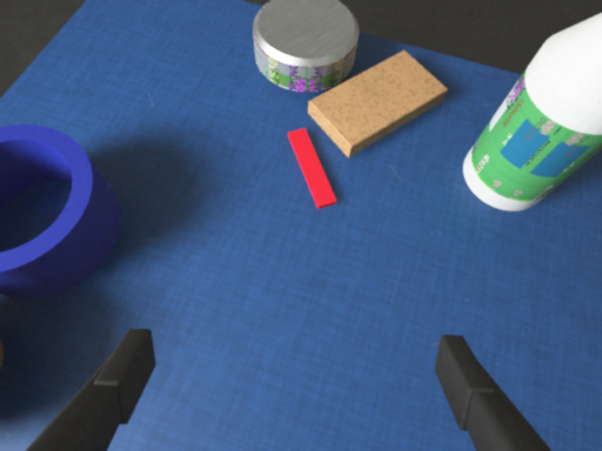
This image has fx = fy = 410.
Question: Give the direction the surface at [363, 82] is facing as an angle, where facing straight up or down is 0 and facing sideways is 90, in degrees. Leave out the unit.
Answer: 0

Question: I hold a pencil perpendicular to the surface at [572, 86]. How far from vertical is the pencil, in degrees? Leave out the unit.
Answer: 59

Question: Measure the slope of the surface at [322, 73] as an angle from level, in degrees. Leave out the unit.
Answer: 90

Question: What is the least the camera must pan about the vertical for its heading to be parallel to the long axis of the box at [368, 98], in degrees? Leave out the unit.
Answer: 51

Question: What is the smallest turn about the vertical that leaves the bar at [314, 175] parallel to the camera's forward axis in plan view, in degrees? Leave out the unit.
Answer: 23

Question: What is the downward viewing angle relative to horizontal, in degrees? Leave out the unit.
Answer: 65

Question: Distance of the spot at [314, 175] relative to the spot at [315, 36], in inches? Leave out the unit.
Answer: 4

